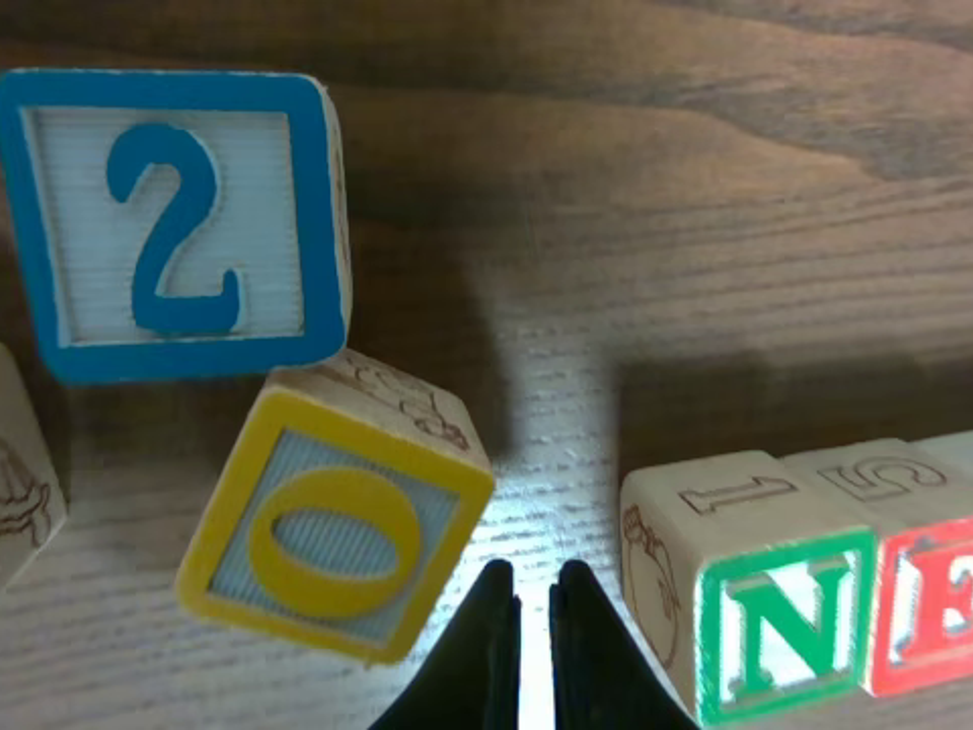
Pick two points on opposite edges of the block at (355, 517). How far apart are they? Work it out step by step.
True span ~ 2.9 cm
Endpoints: (227, 461), (455, 562)
Span in pixels = sqrt((455 - 227)**2 + (562 - 461)**2) = 249 px
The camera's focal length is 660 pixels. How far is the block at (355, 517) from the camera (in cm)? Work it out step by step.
Depth = focal length * true span / span in pixels = 660 * 2.9 / 249 = 7.7 cm
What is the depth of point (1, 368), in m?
0.09
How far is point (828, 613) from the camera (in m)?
0.10
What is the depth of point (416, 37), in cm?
9.3
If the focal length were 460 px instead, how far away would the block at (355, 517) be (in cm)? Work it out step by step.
Depth = focal length * true span / span in pixels = 460 * 2.9 / 249 = 5.4 cm
